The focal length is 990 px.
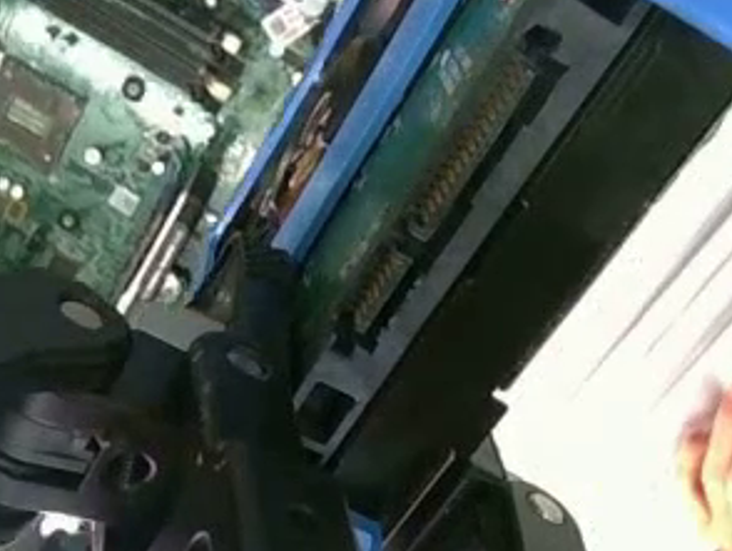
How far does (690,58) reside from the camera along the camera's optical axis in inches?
4.30

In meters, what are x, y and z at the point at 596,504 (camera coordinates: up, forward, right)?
(-0.133, 0.575, 0.133)

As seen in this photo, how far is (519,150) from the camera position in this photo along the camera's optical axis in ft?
0.375

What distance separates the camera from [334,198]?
15.3cm

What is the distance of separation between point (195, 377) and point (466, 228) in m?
0.036

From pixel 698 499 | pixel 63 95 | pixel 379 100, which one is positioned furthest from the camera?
pixel 698 499

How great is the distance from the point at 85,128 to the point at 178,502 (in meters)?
0.402

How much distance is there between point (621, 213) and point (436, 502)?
4.2 centimetres

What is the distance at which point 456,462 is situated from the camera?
12.8cm

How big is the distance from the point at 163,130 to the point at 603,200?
380 millimetres

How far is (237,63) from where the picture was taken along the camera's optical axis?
44.5cm

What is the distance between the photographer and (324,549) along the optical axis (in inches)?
3.29

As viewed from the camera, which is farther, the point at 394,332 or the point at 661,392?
the point at 661,392

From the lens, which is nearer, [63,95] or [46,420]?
[46,420]

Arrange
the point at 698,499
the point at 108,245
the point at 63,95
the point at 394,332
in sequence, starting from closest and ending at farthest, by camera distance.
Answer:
1. the point at 394,332
2. the point at 63,95
3. the point at 108,245
4. the point at 698,499

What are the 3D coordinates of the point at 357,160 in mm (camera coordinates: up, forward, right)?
(17, 150, -2)

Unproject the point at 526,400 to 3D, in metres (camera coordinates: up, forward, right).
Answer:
(-0.069, 0.547, 0.087)

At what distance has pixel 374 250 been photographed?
4.98 inches

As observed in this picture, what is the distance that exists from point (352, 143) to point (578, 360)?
1.343 ft

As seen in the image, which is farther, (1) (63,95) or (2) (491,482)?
(1) (63,95)

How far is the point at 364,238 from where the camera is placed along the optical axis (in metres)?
0.132

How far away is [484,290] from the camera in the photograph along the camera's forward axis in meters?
0.120
